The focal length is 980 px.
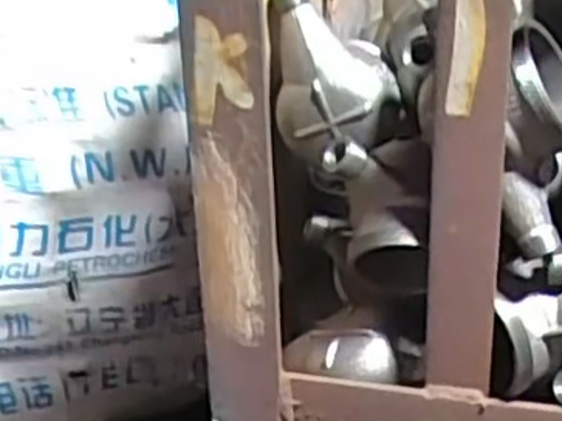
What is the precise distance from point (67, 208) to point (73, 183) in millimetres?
23

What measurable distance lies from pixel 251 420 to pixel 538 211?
0.241 m

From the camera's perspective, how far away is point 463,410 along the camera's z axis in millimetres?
614

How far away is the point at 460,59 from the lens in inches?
20.90

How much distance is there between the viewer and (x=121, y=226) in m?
0.912

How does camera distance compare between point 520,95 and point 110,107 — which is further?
point 110,107

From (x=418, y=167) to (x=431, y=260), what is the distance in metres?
0.058

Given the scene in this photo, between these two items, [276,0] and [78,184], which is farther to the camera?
[78,184]

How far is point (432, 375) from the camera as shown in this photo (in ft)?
2.012

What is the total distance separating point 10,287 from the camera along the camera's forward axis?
0.883 meters

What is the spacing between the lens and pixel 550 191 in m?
0.580

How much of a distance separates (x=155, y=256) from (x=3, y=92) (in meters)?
0.222

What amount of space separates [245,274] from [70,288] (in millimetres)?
342

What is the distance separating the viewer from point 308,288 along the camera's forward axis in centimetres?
76.5

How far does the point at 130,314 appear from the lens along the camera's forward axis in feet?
3.151

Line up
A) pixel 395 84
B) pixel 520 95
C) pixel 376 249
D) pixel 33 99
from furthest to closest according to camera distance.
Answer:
pixel 33 99, pixel 395 84, pixel 376 249, pixel 520 95

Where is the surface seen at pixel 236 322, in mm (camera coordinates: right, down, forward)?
(-29, 72, 633)

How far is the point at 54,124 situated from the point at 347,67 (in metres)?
0.303

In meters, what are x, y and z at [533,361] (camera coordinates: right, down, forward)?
(0.155, 0.093, 0.595)

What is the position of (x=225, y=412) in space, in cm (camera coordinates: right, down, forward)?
(-3.8, 13.6, 66.4)

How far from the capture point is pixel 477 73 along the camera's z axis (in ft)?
1.750

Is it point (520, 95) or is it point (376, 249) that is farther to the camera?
point (376, 249)

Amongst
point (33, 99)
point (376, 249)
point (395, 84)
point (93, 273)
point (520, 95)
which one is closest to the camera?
point (520, 95)
